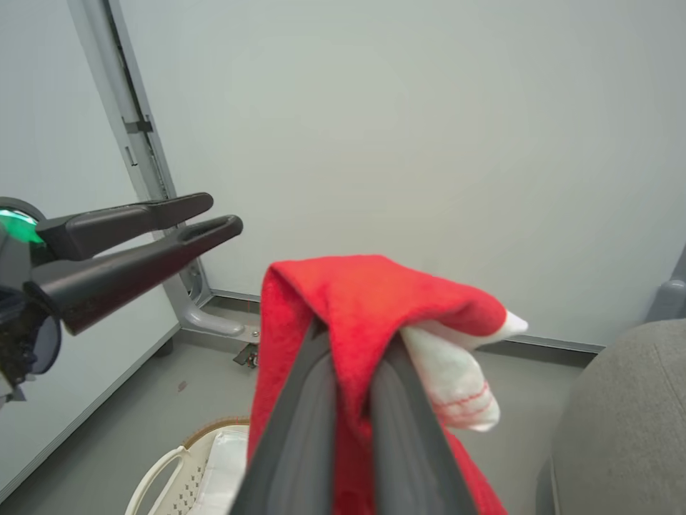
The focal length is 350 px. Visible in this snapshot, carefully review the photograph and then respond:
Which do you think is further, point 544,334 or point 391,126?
point 544,334

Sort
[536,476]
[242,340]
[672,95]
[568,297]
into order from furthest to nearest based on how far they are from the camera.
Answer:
[242,340], [568,297], [536,476], [672,95]

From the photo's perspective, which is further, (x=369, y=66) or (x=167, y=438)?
(x=167, y=438)

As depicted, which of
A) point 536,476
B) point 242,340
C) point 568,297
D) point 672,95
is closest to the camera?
point 672,95

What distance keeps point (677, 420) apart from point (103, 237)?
0.42m

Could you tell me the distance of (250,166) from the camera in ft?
2.24

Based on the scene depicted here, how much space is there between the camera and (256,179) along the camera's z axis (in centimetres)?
69.6

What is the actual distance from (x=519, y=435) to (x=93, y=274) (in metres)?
0.67

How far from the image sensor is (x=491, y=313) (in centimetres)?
10.3

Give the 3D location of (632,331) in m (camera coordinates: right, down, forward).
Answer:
(0.314, 0.080, 0.373)

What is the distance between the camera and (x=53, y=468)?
592 millimetres

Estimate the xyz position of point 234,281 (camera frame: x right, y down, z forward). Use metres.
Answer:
(-0.267, 0.060, 0.862)

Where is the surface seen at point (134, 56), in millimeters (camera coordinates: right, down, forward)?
(-387, -373, 633)

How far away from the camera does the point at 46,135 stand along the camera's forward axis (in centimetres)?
49.2

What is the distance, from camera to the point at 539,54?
1.510 feet

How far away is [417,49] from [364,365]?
0.55 meters

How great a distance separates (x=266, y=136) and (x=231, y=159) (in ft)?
0.33

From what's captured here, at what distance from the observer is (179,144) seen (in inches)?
27.81

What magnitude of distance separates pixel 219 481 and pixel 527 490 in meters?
0.45

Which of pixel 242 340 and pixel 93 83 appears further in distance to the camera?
pixel 242 340

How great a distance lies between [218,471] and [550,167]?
656mm

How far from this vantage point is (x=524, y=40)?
45.8 cm

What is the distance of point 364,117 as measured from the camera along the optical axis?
57.2cm
